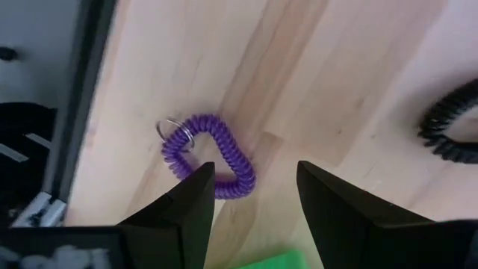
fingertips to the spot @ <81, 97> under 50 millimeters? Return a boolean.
false

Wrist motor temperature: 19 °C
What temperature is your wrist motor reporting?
My wrist motor is reporting 19 °C.

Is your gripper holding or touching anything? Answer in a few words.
Nothing that I can see.

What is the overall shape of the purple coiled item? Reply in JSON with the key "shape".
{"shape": "bent loop"}

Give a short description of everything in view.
A purple coil with a metal ring lies on a light wooden surface, with a black coil partly in view at the right. Two dark gripper fingers reach in from the bottom, with something bright green between them at the lower edge. On the left are a dark edge and some dark and shiny items that are hard to make out.

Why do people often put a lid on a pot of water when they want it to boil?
A lid traps heat and steam, so the water boils faster.

